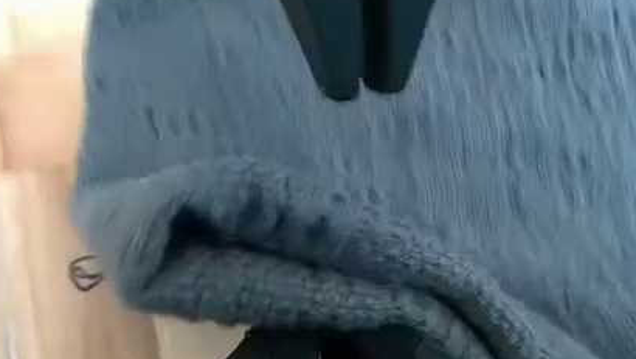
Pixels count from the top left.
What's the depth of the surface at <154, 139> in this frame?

Around 12.6 centimeters.

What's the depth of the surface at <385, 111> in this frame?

Around 14.1 centimeters.

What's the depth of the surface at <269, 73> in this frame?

Around 13.8 centimeters.

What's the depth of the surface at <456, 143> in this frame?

Around 14.7 centimeters.

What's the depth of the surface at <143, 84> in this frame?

Around 13.3 centimeters.

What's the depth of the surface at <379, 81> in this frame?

Around 9.0 centimeters.

